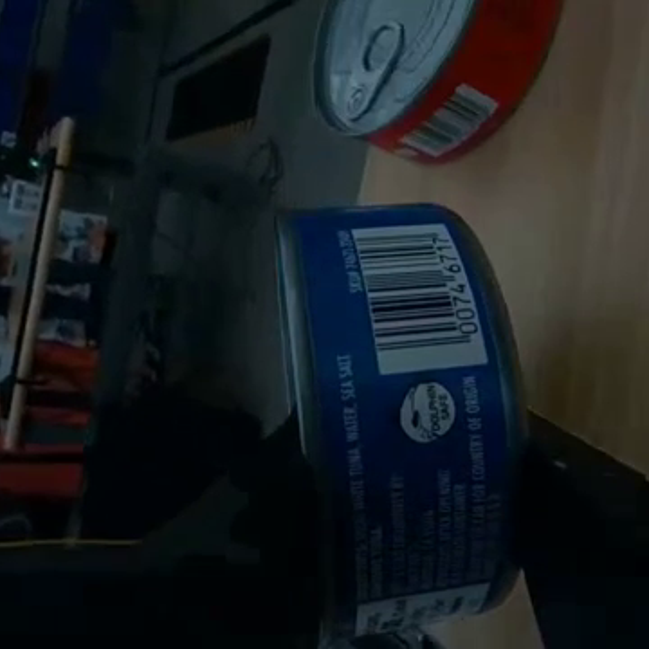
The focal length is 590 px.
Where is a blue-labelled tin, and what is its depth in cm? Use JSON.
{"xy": [411, 415], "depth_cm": 8.2}
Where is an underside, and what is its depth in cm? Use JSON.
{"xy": [511, 543], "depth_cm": 8.9}
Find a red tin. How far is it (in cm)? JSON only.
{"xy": [420, 74], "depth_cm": 16.5}
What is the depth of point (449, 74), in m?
0.161
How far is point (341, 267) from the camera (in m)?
0.090
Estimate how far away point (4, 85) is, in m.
3.082
